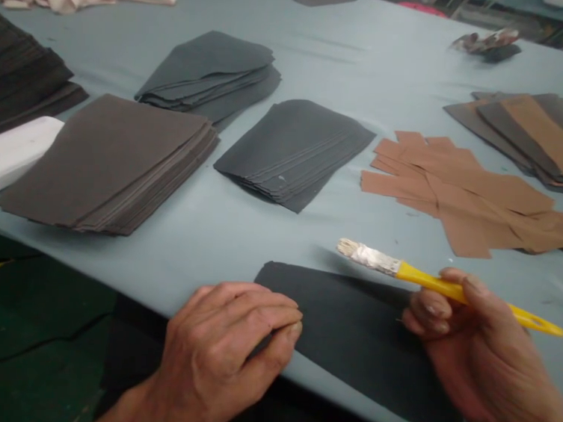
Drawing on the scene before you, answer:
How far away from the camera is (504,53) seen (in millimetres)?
596

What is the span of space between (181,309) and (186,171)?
19.6 cm

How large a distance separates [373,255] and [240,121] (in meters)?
0.308

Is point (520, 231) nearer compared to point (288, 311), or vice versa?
point (288, 311)

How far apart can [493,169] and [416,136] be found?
140 mm

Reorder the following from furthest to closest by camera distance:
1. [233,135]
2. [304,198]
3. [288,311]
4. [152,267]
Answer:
[233,135]
[304,198]
[152,267]
[288,311]

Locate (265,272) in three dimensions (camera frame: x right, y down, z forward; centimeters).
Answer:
(-1.7, 8.5, 25.6)

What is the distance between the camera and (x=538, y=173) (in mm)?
398

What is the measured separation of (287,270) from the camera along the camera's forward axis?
10.23 inches

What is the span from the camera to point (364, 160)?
1.166 ft

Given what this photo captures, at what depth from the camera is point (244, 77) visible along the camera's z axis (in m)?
0.343

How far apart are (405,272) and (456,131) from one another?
1.281ft

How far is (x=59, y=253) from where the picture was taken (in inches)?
9.19

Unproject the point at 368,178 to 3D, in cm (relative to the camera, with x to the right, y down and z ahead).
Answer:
(12.3, -6.3, 34.0)

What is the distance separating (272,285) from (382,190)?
219 millimetres

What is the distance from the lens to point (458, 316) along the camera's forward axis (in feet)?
0.728

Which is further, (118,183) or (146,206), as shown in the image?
(146,206)

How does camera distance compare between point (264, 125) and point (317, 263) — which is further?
point (264, 125)

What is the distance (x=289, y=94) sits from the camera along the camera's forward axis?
41.1 centimetres

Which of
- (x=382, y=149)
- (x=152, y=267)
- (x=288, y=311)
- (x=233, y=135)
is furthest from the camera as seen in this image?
(x=382, y=149)

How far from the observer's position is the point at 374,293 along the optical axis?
26.6cm

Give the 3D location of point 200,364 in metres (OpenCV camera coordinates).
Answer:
(-0.054, 0.134, 0.164)

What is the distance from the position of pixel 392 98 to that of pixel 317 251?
0.444 metres
